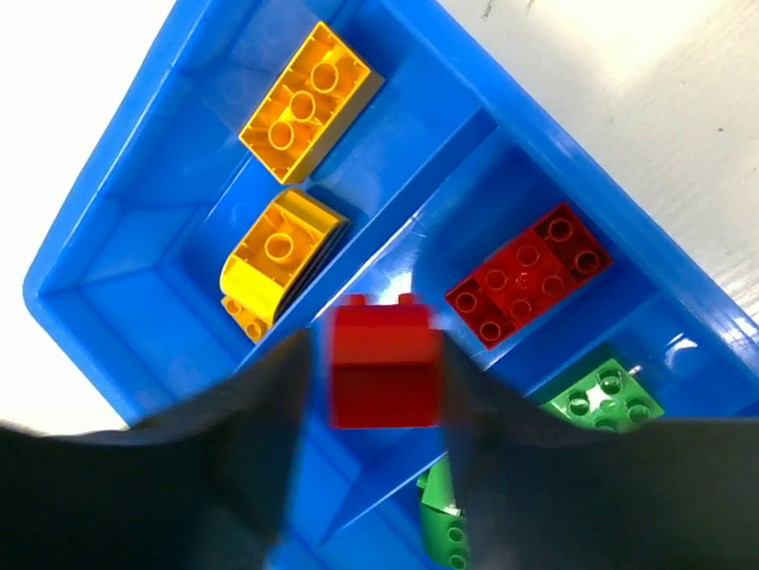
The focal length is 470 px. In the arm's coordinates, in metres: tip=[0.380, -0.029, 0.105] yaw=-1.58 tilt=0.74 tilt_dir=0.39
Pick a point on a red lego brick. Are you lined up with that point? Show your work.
Red lego brick: at (386, 385)
Where the gripper would land, going straight down: (371, 341)
Gap right in the picture ≈ 0.008 m
Gap up in the picture ≈ -0.009 m
Picture right, in the arm's axes = (cos(yaw), sin(yaw)) = (cos(-1.58), sin(-1.58)) = (-0.009, -1.000)
Picture up, in the arm's axes = (-sin(yaw), cos(yaw)) = (1.000, -0.009)
Move = gap right × picture right + gap up × picture up = 0.008 × (-0.009, -1.000) + (-0.009) × (1.000, -0.009) = (-0.009, -0.008) m
Target = tip + move = (0.380, -0.029) + (-0.009, -0.008) = (0.371, -0.037) m
Length of the move = √((-0.009)² + (-0.008)²) = 0.012 m
Lined up (within 0.02 m)? 0.012 < 0.02, so yes
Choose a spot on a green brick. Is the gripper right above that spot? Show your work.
Green brick: at (605, 400)
Where the gripper would land, going straight down: (371, 341)
Gap right in the picture ≈ 0.077 m
Gap up in the picture ≈ -0.037 m
Picture right, in the arm's axes = (cos(yaw), sin(yaw)) = (cos(-1.58), sin(-1.58)) = (-0.009, -1.000)
Picture up, in the arm's axes = (-sin(yaw), cos(yaw)) = (1.000, -0.009)
Move = gap right × picture right + gap up × picture up = 0.077 × (-0.009, -1.000) + (-0.037) × (1.000, -0.009) = (-0.038, -0.077) m
Target = tip + move = (0.380, -0.029) + (-0.038, -0.077) = (0.342, -0.106) m
Length of the move = √((-0.038)² + (-0.077)²) = 0.086 m
Lined up (within 0.02 m)? 0.086 ≥ 0.02, so no
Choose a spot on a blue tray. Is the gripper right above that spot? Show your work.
Blue tray: at (103, 291)
Where the gripper would land, going straight down: (371, 341)
Gap right in the picture ≈ -0.148 m
Gap up in the picture ≈ 0.000 m
Picture right, in the arm's axes = (cos(yaw), sin(yaw)) = (cos(-1.58), sin(-1.58)) = (-0.009, -1.000)
Picture up, in the arm's axes = (-sin(yaw), cos(yaw)) = (1.000, -0.009)
Move = gap right × picture right + gap up × picture up = -0.148 × (-0.009, -1.000) + 0.000 × (1.000, -0.009) = (0.001, 0.148) m
Target = tip + move = (0.380, -0.029) + (0.001, 0.148) = (0.381, 0.119) m
Length of the move = √(0.001² + 0.148²) = 0.148 m
Lined up (within 0.02 m)? 0.148 ≥ 0.02, so no
